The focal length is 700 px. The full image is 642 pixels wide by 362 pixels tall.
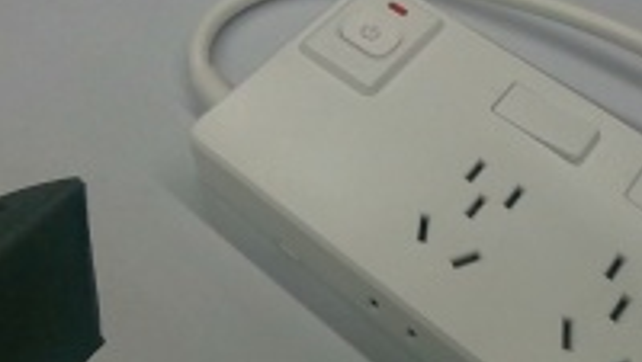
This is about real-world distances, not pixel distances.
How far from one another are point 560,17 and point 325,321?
4.74 inches

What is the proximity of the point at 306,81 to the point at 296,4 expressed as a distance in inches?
2.28

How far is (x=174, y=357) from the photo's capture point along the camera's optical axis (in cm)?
19.3

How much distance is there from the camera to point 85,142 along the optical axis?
226 mm

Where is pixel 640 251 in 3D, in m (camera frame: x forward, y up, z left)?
(0.178, -0.018, -0.083)

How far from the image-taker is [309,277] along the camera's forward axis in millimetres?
201

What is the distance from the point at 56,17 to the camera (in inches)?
9.91

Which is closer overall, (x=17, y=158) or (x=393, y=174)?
(x=393, y=174)

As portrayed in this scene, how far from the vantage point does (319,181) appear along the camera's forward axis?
19.0 centimetres

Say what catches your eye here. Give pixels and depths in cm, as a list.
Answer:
- strip [582, 302]: 17.2 cm

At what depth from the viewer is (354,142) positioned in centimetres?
19.5

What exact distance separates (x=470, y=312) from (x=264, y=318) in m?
0.06

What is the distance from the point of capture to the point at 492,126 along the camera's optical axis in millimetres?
197

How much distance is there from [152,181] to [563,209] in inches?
4.80

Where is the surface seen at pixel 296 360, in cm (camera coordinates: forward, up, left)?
(19.2, -4.9, 0.6)

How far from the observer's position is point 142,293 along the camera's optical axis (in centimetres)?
20.1

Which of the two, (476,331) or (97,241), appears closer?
(476,331)

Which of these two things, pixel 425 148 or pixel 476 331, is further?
pixel 425 148
